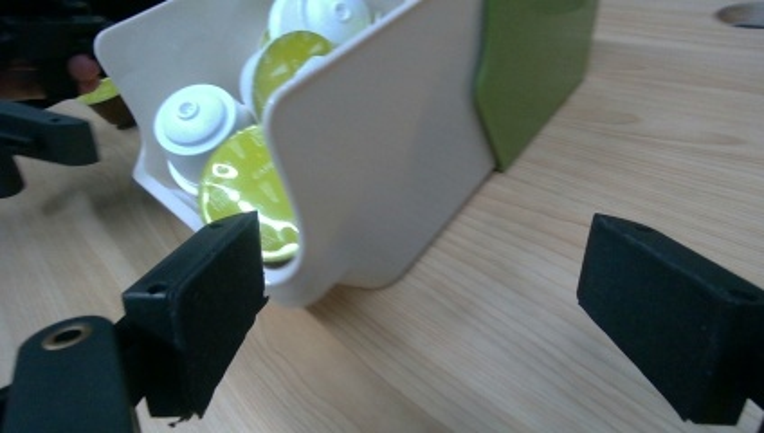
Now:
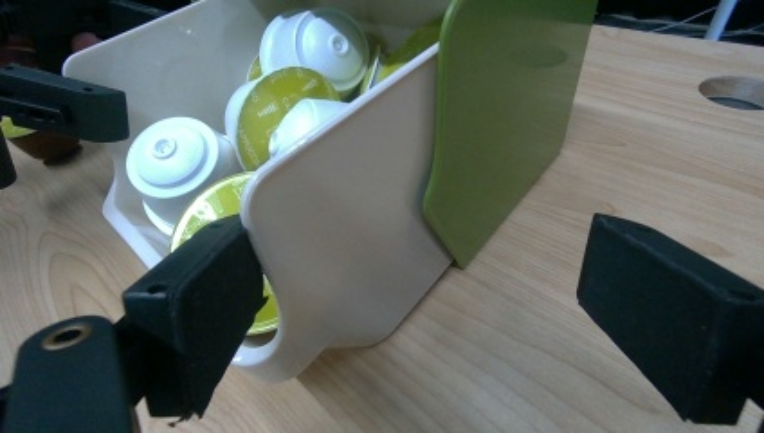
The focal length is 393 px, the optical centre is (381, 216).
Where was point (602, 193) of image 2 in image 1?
[625, 107]
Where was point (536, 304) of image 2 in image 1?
[571, 191]
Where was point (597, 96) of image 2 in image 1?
[616, 31]
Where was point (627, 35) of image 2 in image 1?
out of view
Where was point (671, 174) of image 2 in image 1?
[688, 86]
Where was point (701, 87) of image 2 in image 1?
[719, 16]
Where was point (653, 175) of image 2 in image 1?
[671, 89]
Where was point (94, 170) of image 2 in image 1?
hidden
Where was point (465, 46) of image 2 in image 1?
out of view
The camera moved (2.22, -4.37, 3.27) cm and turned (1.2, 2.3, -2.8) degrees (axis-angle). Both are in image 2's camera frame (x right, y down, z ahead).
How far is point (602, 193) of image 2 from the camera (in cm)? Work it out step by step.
In image 1: (625, 107)
Lens distortion: small
Without the rotation = (625, 107) rotated by (-1.2, -2.3, 2.8) degrees = (607, 130)
Parallax in y = 130 - 193 = -63 px
Pixels from centre = 130 - 216 = -86 px
Depth = (focal length * move down - pixels from centre * move ahead) / parallax = (393 * (-4.37) - (-86) * 3.27) / (-63) = (-1717.41 - (-281.22)) / (-63) = -1436.19 / (-63) = 22.8 cm
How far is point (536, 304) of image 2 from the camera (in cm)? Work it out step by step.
In image 1: (571, 191)
Lens distortion: small
Without the rotation = (571, 191) rotated by (-1.2, -2.3, 2.8) degrees = (553, 208)
Parallax in y = 208 - 304 = -96 px
Pixels from centre = 208 - 216 = -8 px
Depth = (focal length * move down - pixels from centre * move ahead) / parallax = (393 * (-4.37) - (-8) * 3.27) / (-96) = (-1717.41 - (-26.16)) / (-96) = -1691.25 / (-96) = 17.6 cm
